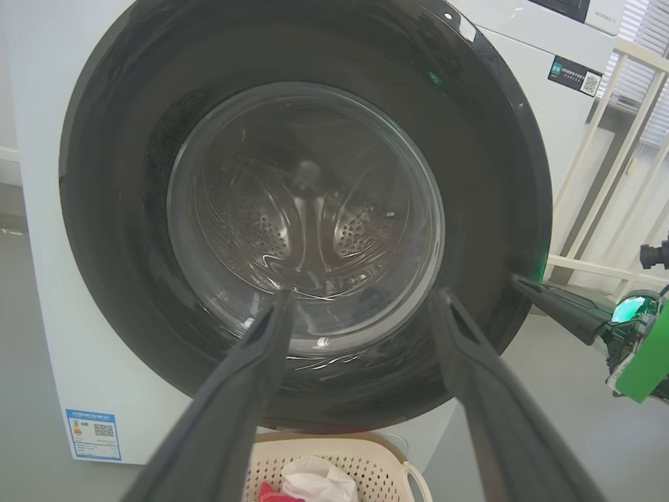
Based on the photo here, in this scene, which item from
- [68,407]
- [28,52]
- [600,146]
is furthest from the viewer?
[600,146]

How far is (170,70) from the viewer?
324 mm

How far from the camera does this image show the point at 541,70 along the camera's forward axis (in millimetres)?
353

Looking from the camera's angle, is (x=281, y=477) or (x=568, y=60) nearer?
(x=568, y=60)

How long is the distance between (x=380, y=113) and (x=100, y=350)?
0.46 metres

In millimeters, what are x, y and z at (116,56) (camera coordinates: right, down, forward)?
(-184, -164, 297)

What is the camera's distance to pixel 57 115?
1.151 ft

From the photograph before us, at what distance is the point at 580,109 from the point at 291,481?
63.8 centimetres

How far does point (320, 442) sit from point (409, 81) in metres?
0.52

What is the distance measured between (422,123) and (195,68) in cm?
22.8

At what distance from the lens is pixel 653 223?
134.2 cm

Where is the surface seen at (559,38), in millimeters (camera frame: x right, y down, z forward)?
(240, -228, 342)

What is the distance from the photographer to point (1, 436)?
0.52 m

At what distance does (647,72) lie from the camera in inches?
45.23

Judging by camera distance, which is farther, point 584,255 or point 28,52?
point 584,255

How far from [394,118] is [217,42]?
0.18 m

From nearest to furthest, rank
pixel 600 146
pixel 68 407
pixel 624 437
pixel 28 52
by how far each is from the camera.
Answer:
pixel 28 52
pixel 68 407
pixel 624 437
pixel 600 146

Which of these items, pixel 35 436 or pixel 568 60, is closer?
pixel 568 60

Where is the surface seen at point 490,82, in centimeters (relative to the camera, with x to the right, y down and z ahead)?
(14.7, -15.9, 31.2)

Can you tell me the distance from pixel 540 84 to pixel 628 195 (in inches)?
54.91

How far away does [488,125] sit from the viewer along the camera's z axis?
13.01 inches

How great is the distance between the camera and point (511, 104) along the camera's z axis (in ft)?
1.02

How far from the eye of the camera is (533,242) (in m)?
0.35
